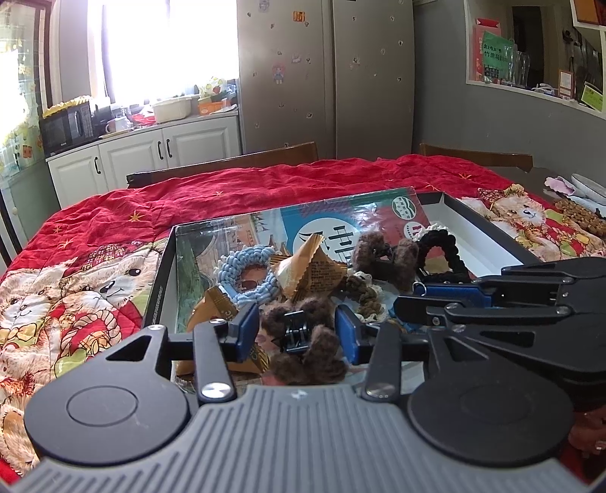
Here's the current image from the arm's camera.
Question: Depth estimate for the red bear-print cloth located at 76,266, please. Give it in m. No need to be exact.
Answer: It's about 0.27 m away.

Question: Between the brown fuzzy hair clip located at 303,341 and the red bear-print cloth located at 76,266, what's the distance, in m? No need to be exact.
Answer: 0.30 m or so.

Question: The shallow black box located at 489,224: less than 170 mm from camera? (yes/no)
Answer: no

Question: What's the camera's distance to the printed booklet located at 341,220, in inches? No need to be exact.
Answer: It's roughly 11 in from the lens.

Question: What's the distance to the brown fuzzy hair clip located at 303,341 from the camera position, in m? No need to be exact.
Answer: Somewhere near 0.14 m.

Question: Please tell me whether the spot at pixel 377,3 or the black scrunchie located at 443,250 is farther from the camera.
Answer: Farther: the spot at pixel 377,3

